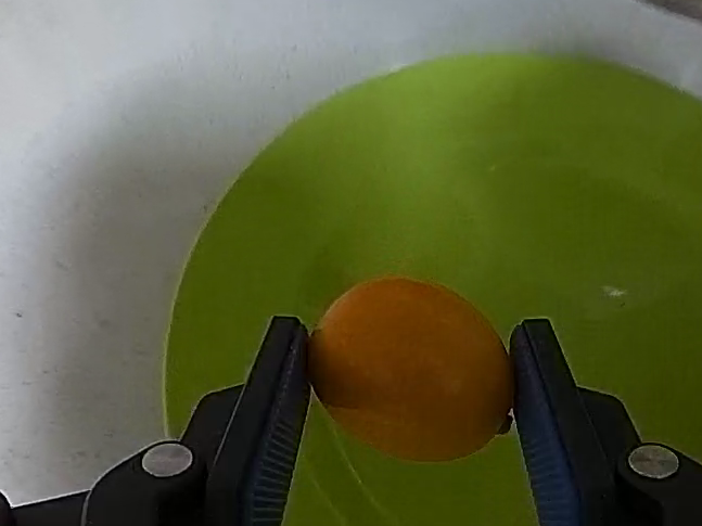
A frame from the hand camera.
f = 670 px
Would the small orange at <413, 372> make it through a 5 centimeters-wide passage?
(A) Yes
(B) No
(A)
